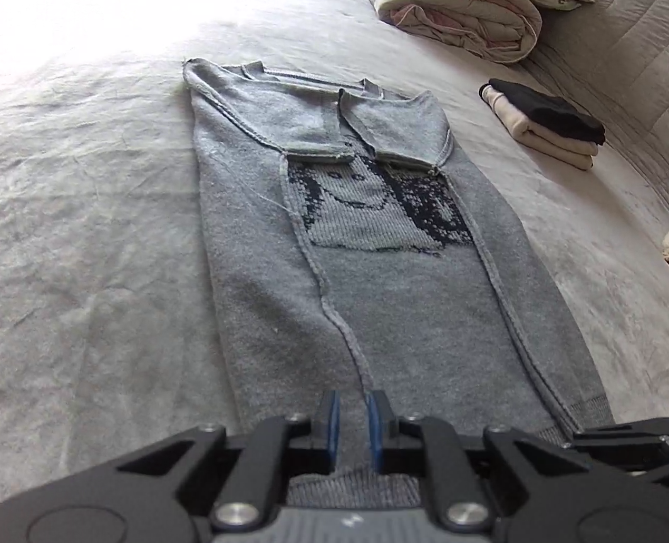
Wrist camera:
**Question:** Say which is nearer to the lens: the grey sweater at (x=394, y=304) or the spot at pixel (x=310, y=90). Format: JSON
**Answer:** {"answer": "grey sweater at (x=394, y=304)"}

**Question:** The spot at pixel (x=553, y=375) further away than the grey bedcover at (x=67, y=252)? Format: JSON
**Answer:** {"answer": true}

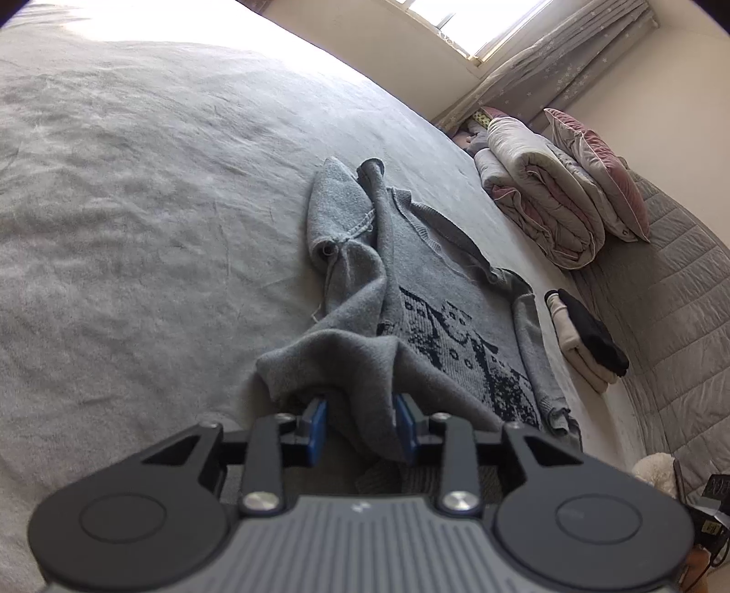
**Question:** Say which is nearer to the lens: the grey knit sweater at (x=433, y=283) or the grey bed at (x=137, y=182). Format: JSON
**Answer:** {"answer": "grey bed"}

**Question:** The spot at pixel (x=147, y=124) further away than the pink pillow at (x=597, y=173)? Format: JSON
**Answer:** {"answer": false}

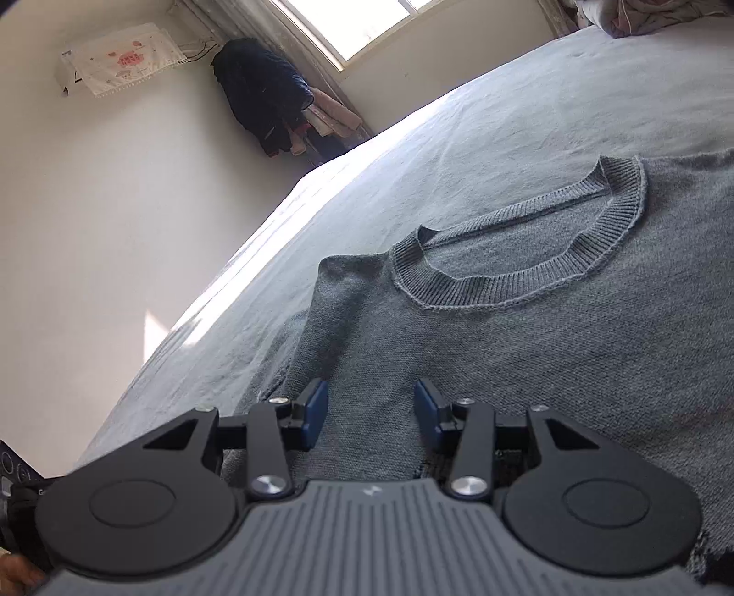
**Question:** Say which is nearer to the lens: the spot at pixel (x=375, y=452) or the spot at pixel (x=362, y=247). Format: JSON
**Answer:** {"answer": "spot at pixel (x=375, y=452)"}

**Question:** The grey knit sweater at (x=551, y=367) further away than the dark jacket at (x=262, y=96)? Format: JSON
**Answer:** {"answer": false}

